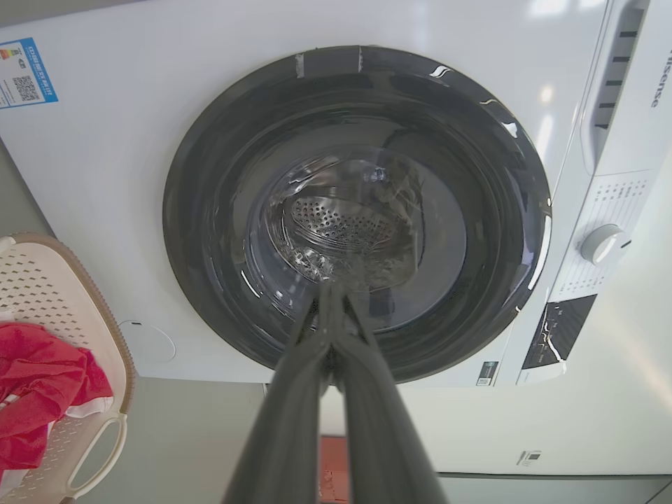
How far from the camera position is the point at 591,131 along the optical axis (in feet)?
1.184

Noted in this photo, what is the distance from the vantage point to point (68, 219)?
0.478 m

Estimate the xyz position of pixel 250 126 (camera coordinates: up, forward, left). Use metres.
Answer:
(0.136, 0.363, 0.093)

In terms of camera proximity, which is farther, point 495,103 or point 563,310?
point 563,310

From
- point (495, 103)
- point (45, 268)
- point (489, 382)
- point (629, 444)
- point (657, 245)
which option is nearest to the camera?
point (495, 103)

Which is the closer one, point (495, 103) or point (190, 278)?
point (495, 103)

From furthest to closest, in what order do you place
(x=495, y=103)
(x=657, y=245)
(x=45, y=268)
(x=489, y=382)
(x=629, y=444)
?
1. (x=629, y=444)
2. (x=489, y=382)
3. (x=657, y=245)
4. (x=45, y=268)
5. (x=495, y=103)

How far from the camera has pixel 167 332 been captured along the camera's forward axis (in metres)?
0.595

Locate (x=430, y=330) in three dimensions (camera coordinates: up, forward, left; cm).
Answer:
(-11.7, 51.2, -13.9)

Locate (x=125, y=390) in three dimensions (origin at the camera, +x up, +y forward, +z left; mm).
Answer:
(-201, 488, 305)

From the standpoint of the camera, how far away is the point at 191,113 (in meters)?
0.380

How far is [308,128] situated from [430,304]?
302 mm

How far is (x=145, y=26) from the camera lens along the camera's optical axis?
1.101 feet

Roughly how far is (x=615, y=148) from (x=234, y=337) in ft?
1.842

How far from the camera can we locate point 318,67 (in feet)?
1.042

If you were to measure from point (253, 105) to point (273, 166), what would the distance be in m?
0.078

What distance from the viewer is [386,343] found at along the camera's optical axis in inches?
21.02

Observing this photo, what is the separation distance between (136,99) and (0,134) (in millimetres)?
213

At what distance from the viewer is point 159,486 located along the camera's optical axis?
776 mm

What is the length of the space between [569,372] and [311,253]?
2.001 ft

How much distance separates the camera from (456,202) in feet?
1.351

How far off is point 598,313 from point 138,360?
0.839 m
